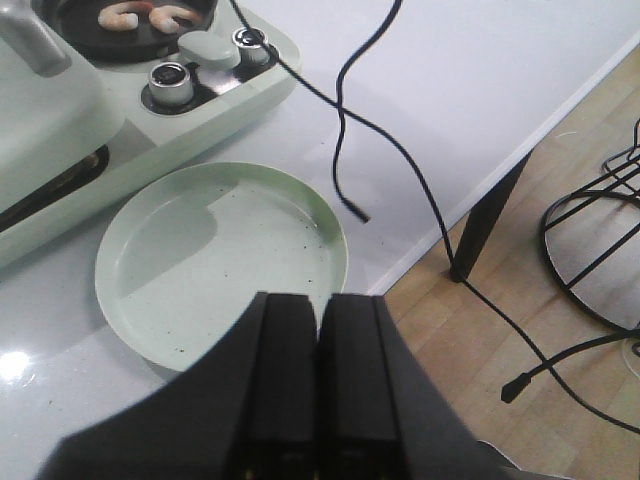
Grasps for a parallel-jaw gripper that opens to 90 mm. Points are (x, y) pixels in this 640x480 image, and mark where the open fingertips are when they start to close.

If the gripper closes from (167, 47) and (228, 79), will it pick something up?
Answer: No

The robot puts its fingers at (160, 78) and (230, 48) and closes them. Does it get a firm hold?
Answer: Yes

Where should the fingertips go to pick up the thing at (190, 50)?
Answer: [[173, 84], [244, 57]]

